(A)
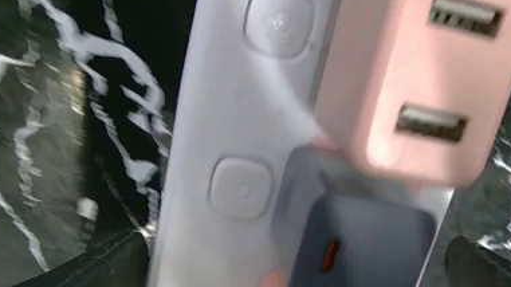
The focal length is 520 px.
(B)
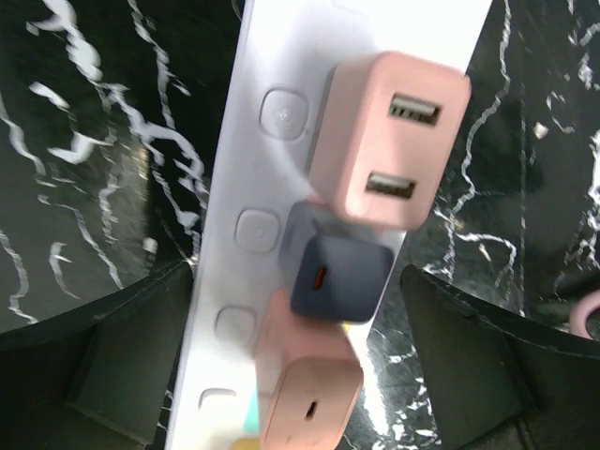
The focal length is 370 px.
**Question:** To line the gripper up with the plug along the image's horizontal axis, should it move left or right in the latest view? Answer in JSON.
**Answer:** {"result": "right"}

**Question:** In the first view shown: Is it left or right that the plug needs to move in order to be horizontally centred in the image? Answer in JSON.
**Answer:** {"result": "left"}

